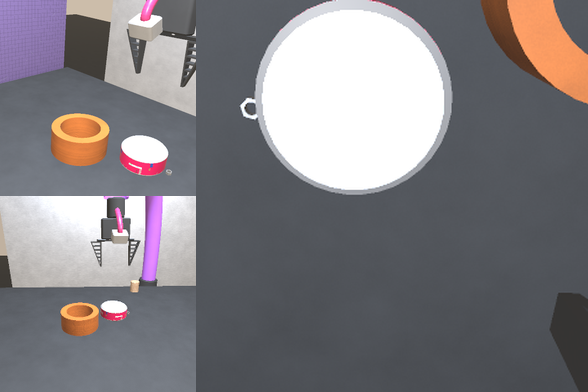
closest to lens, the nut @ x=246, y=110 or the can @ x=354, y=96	The can.
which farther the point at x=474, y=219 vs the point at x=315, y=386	The point at x=315, y=386.
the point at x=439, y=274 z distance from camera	28.0 cm.
